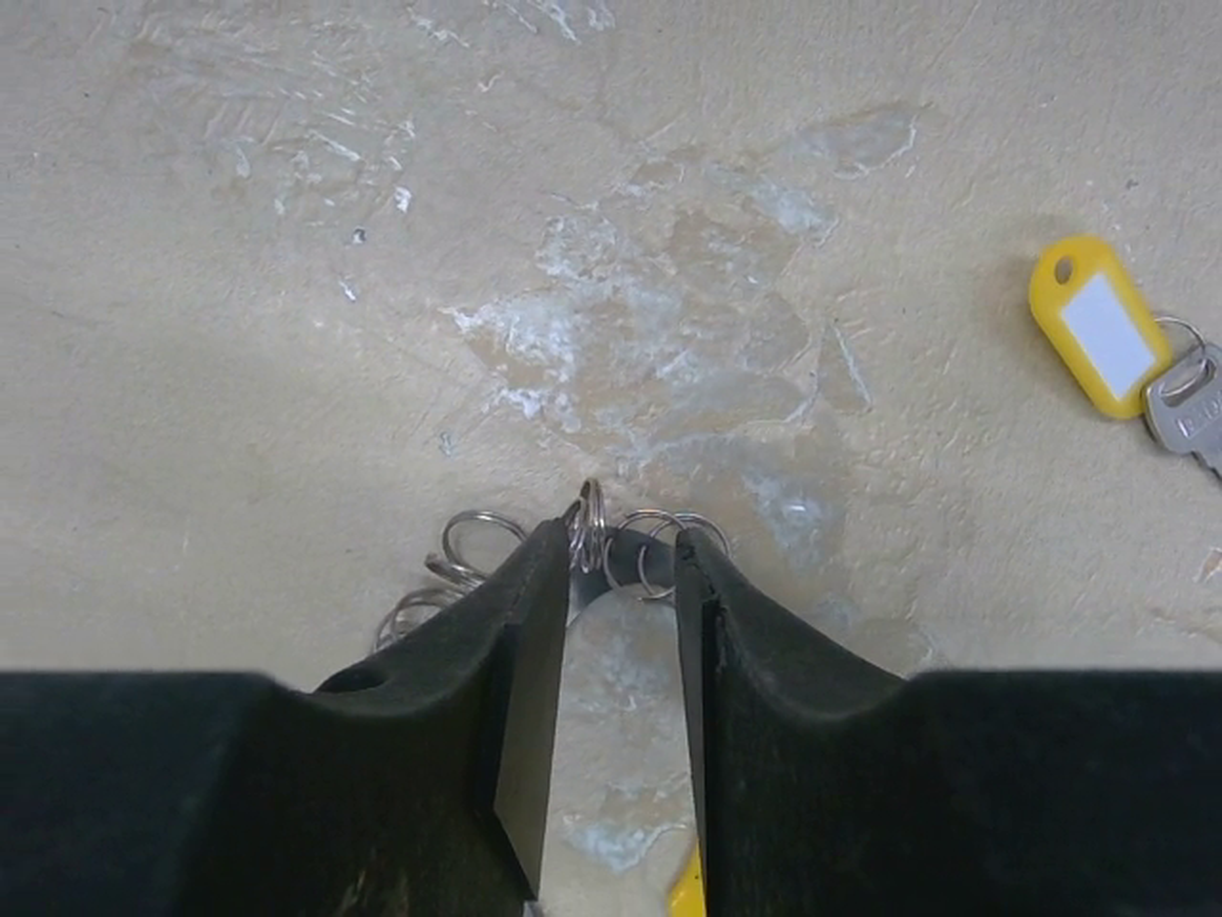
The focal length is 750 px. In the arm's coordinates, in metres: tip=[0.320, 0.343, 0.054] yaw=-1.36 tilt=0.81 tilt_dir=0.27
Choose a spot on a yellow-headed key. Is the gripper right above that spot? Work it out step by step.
Yellow-headed key: pixel (1098, 344)
Where the gripper would land: (629, 519)
Gap right in the image ≈ 0.107 m
Gap up in the image ≈ 0.042 m
Image right, in the arm's axes = (cos(yaw), sin(yaw)) = (cos(-1.36), sin(-1.36)) = (0.209, -0.978)
Image up, in the arm's axes = (-sin(yaw), cos(yaw)) = (0.978, 0.209)
Move = gap right × image right + gap up × image up = 0.107 × (0.209, -0.978) + 0.042 × (0.978, 0.209) = (0.063, -0.096) m
Goal = tip + move = (0.320, 0.343) + (0.063, -0.096) = (0.383, 0.247) m
Distance to move = √(0.063² + (-0.096)²) = 0.115 m
Lined up (within 0.02 m)? 0.115 ≥ 0.02, so no
